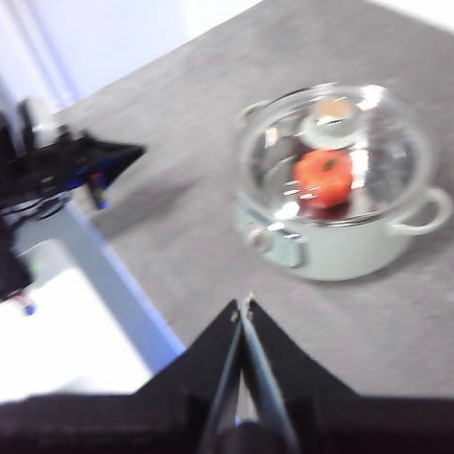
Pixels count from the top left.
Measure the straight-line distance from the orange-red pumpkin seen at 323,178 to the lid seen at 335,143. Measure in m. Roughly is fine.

0.07 m

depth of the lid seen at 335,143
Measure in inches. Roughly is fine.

20 in

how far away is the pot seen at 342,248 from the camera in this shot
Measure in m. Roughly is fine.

0.49 m

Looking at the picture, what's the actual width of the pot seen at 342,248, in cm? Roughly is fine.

25 cm

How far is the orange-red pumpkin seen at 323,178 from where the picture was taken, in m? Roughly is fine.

0.55 m

